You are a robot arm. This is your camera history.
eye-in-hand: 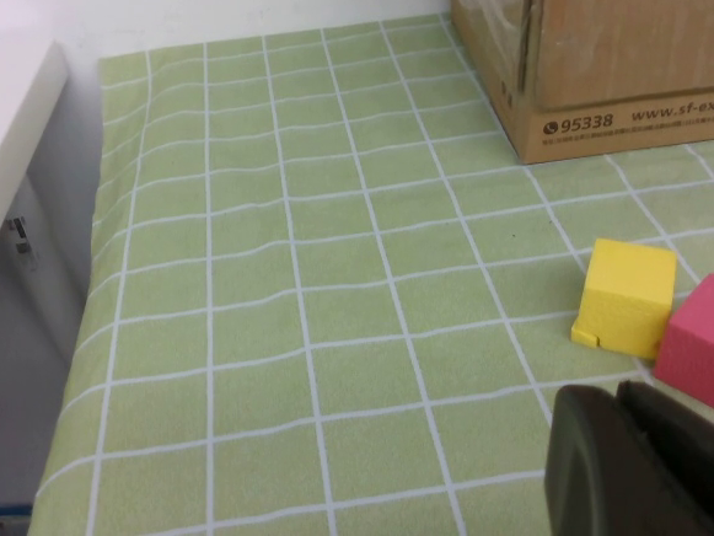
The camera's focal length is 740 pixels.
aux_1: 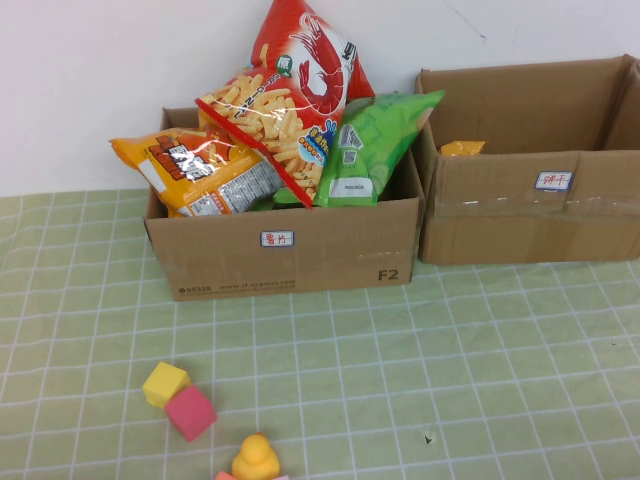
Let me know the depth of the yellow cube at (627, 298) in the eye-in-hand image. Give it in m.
0.327 metres or so.
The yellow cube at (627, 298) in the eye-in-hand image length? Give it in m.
Roughly 0.051 metres.
